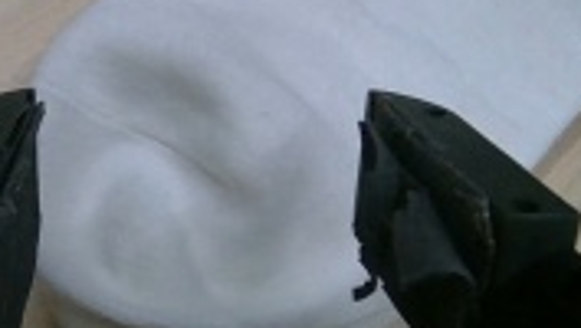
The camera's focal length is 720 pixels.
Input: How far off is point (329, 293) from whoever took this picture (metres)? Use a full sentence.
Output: Along the camera's viewing axis, point (329, 293) is 0.125 metres out.
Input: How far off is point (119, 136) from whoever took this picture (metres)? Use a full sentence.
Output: Along the camera's viewing axis, point (119, 136) is 0.110 metres out.
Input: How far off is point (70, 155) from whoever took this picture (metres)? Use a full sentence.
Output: Along the camera's viewing axis, point (70, 155) is 0.106 metres out.
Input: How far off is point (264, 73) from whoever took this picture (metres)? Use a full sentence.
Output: Along the camera's viewing axis, point (264, 73) is 0.119 metres out.
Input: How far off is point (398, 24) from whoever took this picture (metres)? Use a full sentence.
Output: Along the camera's viewing axis, point (398, 24) is 0.159 metres out.
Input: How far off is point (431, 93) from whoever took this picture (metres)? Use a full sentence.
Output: Along the camera's viewing axis, point (431, 93) is 0.147 metres out.
